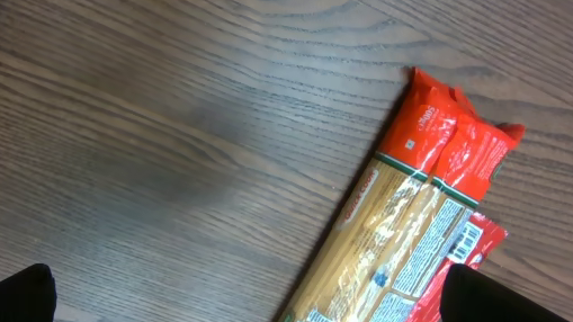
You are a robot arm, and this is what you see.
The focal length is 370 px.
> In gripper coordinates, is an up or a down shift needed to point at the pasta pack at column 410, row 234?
Down.
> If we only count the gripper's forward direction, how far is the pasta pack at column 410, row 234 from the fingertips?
Approximately 0.132 m.
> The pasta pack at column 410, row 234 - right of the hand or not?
Yes.
